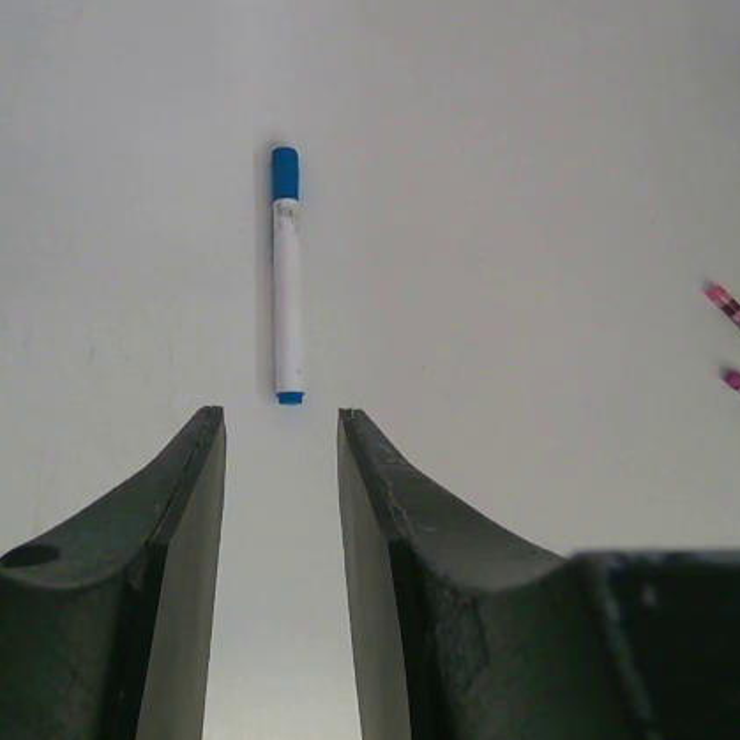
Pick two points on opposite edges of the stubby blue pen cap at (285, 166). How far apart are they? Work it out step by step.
True size ≈ 3.0 cm
Edge pixels: (285, 147), (285, 198)
Apparent size = 198 − 147 = 51 px
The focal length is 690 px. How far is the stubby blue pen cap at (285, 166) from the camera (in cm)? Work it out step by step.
Depth = focal length × true size ÷ apparent size = 690 × 3.0 ÷ 51 = 40.6 cm
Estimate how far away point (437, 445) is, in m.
0.379
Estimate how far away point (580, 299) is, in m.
0.412
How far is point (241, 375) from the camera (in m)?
0.370
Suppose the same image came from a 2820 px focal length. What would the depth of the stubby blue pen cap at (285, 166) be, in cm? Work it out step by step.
Depth = focal length × true size ÷ apparent size = 2820 × 3.0 ÷ 51 = 165.9 cm
